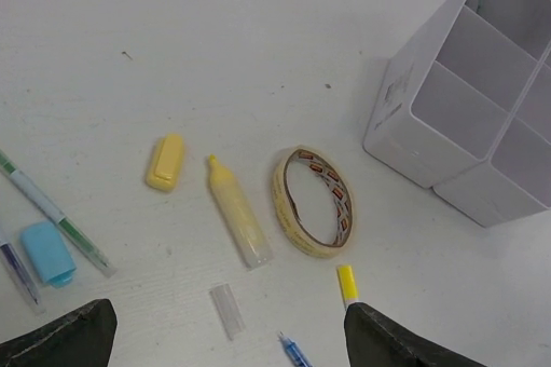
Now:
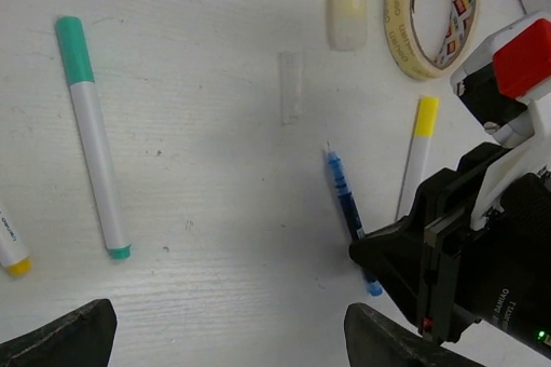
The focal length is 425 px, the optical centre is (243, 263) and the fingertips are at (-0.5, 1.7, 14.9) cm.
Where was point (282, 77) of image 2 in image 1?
[218, 307]
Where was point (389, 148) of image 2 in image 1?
[329, 316]
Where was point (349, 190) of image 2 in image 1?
[309, 365]
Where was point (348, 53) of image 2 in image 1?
[264, 266]
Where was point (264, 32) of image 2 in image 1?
[193, 283]
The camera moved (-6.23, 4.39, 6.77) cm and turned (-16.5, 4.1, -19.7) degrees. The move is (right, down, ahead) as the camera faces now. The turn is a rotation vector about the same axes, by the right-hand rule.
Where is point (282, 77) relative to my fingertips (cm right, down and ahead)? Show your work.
Match in image 1: (218, 307)
Lens distortion: small
With the camera's turn undone = (218, 307) rotated by (16.5, -4.1, 19.7) degrees = (195, 169)
Parallax in y = 169 - 77 = 92 px
Pixels from centre = 169 - 263 = -94 px
Depth = (focal length × move down - pixels from centre × move ahead) / parallax = (425 × 4.39 - (-94) × 6.77) / 92 = (1865.75 - (-636.38)) / 92 = 2502.13 / 92 = 27.2 cm
Right of the camera = (x - centre x) × depth / focal length = (282 - 243) × 27.2 / 425 = 2.5 cm
Down from the camera = (y - centre y) × depth / focal length = (77 - 263) × 27.2 / 425 = -11.9 cm
From the fingertips = (right, down, depth) - fingertips = (2.5, -11.9, 27.2) - (-0.5, 1.7, 14.9) = (3.0, -13.6, 12.3) cm
If I closed now, would that point be between the fingertips? no
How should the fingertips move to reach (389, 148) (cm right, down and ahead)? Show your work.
Match in image 1: (329, 316)
Lens distortion: small
With the camera's turn undone = (329, 316) rotated by (16.5, -4.1, 19.7) degrees = (296, 216)
Parallax in x = 296 - 389 = -93 px
Pixels from centre = 296 - 243 = 53 px
Depth = (focal length × move right - pixels from centre × move ahead) / parallax = (425 × (-6.23) - 53 × 6.77) / (-93) = (-2647.75 - 358.81) / (-93) = -3006.56 / (-93) = 32.3 cm
Right of the camera ≈ 11.3 cm
Down from the camera ≈ -8.8 cm
From the fingertips = (right, down, depth) - fingertips = (11.3, -8.8, 32.3) - (-0.5, 1.7, 14.9) = (11.8, -10.5, 17.4) cm
If I closed now, would that point be between the fingertips? no
